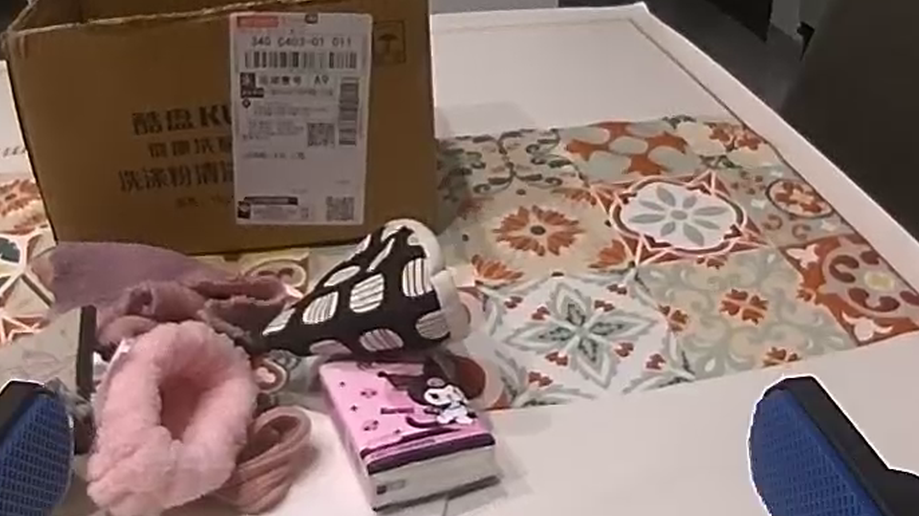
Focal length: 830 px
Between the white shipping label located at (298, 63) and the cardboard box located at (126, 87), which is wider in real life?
the cardboard box
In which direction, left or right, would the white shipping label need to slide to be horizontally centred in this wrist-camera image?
right
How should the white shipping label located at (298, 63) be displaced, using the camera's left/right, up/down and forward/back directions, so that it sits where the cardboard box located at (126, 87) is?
9.2 cm to the left, 1.2 cm down, 0.5 cm back
